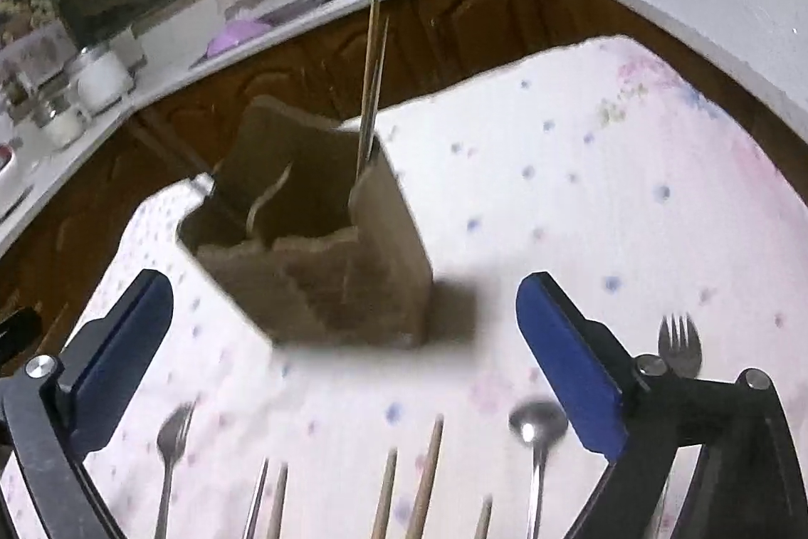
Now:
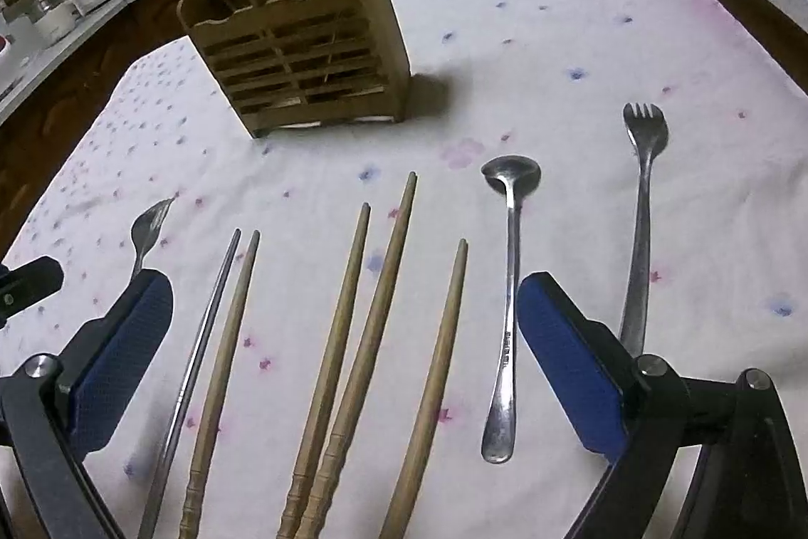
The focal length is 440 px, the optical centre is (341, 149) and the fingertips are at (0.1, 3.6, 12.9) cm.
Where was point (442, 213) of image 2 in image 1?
[468, 464]
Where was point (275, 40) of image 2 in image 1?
[287, 277]
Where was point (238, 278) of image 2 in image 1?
[269, 512]
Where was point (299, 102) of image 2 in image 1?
[317, 325]
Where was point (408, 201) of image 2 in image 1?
[434, 449]
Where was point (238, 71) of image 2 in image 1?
[250, 296]
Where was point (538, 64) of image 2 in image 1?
[570, 265]
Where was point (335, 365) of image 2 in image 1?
out of view
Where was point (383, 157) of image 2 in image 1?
[408, 391]
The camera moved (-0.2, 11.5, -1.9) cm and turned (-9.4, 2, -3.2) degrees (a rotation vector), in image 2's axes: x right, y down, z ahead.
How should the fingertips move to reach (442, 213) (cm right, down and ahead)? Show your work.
Same point in image 1: (468, 464)
Lens distortion: too large to triangulate
Estimated depth ≈ 24.7 cm
Right of the camera ≈ 5.8 cm
Down from the camera ≈ 3.7 cm
Offset = (right, down, depth) - fingertips = (5.8, 3.7, 24.7) - (0.1, 3.6, 12.9) = (5.7, 0.1, 11.8) cm
Between the fingers? no
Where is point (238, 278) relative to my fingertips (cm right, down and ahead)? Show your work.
Same point in image 1: (269, 512)
Lens distortion: too large to triangulate
Estimated depth ≈ 26.4 cm
Right of the camera ≈ -6.5 cm
Down from the camera ≈ 8.1 cm
Offset = (right, down, depth) - fingertips = (-6.5, 8.1, 26.4) - (0.1, 3.6, 12.9) = (-6.6, 4.5, 13.5) cm
Between the fingers? no
